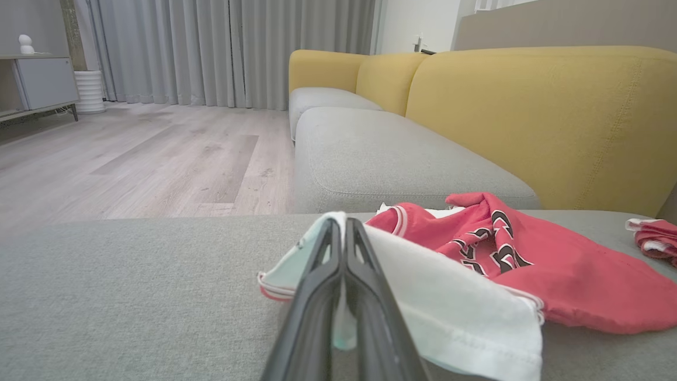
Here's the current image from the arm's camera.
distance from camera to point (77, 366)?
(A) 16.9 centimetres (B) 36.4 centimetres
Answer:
A
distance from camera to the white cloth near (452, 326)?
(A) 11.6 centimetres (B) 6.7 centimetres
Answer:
A
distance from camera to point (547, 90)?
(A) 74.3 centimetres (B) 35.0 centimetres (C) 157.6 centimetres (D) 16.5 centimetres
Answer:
A
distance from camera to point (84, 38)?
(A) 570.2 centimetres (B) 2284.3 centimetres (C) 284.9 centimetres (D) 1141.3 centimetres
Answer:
C
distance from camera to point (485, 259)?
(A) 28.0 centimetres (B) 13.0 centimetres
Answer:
A
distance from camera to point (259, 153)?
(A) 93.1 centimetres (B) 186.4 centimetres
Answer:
B
